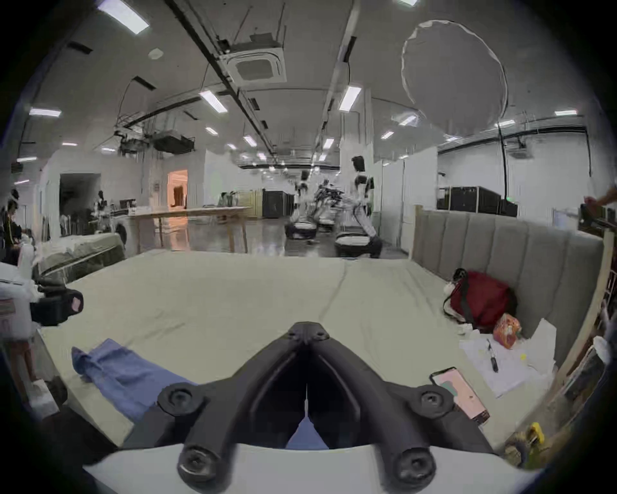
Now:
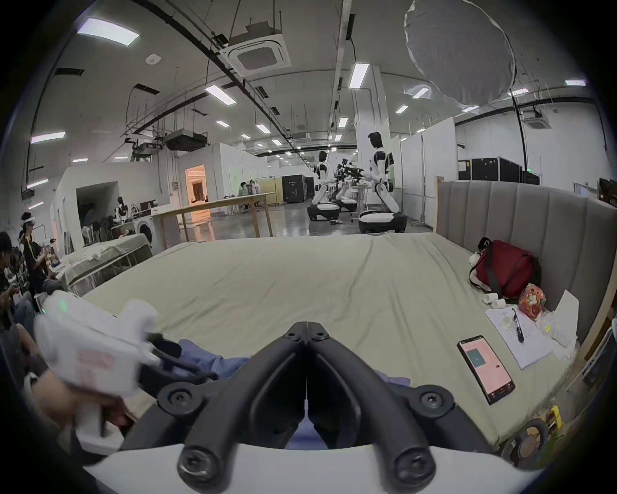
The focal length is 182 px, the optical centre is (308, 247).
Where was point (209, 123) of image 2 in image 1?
[198, 128]
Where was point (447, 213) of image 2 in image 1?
[423, 240]
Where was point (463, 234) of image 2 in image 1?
[438, 263]
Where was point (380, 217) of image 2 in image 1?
[356, 240]
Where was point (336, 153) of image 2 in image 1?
[318, 173]
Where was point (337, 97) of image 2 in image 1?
[326, 118]
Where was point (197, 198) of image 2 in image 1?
[176, 203]
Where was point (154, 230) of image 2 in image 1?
[129, 231]
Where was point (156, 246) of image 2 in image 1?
[130, 248]
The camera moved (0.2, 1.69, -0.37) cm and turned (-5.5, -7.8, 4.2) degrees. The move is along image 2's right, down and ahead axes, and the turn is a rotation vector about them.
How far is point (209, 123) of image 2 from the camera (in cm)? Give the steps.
Match in image 1: (198, 128)
Lens distortion: too large to triangulate
Depth by eye ≈ 646.0 cm
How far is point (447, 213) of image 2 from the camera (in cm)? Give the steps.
Match in image 1: (423, 240)
Lens distortion: too large to triangulate
Depth by eye ≈ 86.7 cm
